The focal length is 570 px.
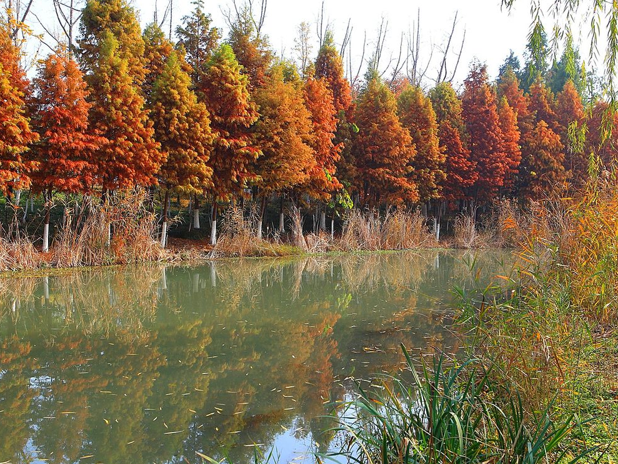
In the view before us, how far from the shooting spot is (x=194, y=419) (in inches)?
154

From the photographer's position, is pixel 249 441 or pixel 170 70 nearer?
pixel 249 441

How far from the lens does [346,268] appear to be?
13.9m

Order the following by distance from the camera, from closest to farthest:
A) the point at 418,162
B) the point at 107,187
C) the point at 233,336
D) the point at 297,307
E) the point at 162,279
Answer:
1. the point at 233,336
2. the point at 297,307
3. the point at 162,279
4. the point at 107,187
5. the point at 418,162

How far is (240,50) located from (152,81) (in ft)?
9.78

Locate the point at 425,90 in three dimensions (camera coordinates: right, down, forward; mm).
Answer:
(7038, -8551, 34745)

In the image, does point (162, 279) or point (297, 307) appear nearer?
point (297, 307)

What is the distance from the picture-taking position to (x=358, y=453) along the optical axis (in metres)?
3.09

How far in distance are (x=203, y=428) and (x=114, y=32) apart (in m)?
13.8

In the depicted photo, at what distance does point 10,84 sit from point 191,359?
30.0ft

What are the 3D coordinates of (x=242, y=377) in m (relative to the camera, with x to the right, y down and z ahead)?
(-0.58, 1.26, 4.90)

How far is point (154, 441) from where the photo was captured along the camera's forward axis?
11.5 feet

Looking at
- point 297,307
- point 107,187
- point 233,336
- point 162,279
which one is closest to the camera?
point 233,336

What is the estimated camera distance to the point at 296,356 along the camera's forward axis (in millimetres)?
5633

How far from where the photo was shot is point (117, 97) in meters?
13.4

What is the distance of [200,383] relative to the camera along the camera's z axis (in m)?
4.72

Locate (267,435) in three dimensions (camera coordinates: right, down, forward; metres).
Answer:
(-0.27, 1.31, 3.63)

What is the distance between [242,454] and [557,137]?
24690 mm

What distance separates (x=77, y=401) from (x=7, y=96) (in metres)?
9.33

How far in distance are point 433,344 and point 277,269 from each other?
25.2 ft

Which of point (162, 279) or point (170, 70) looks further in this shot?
point (170, 70)

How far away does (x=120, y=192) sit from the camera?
44.4 ft

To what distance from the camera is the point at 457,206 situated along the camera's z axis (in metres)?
26.3
